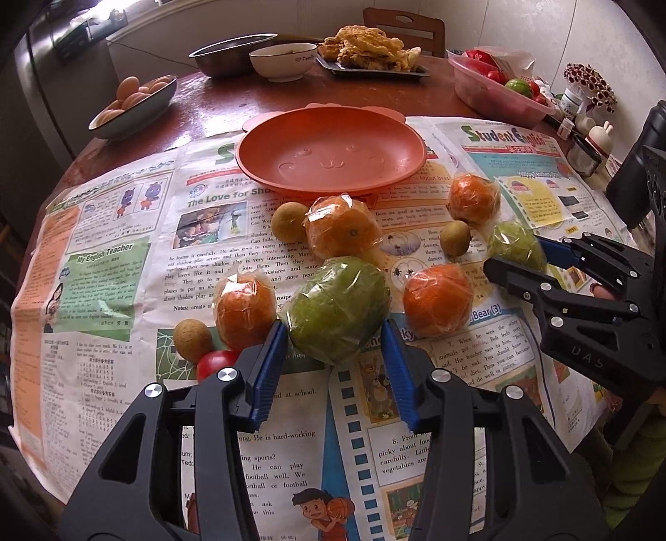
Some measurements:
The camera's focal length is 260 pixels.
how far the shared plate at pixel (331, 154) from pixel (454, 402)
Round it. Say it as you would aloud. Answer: twenty-one centimetres
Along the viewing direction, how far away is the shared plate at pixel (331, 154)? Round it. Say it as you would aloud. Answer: twenty-two centimetres
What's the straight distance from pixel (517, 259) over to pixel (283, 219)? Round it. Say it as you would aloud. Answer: fifteen centimetres
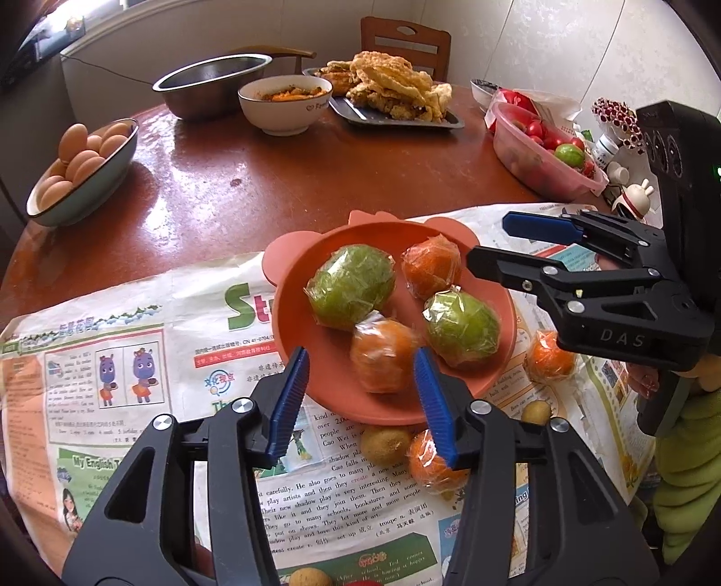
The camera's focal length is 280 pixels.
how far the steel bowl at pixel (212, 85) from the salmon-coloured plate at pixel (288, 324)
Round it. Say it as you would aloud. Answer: thirty-three centimetres
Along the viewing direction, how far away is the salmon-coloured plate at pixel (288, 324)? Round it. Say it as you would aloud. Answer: fifteen centimetres
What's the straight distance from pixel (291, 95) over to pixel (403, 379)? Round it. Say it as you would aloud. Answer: thirty-five centimetres
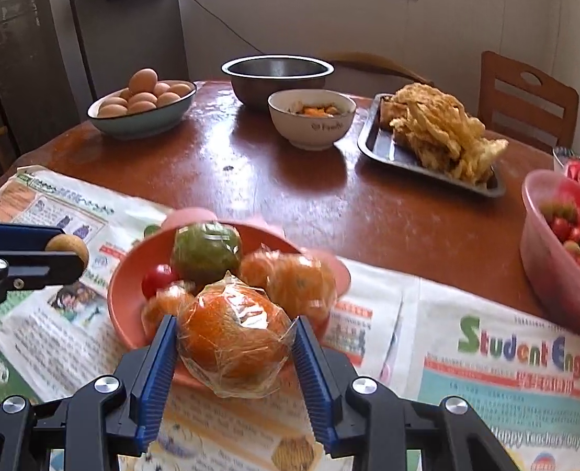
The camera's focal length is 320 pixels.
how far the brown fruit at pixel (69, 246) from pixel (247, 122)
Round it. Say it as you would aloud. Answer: thirty-eight centimetres
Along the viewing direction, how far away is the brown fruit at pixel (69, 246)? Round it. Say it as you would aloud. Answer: fourteen centimetres
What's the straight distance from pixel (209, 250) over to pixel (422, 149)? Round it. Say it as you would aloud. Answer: thirty-two centimetres
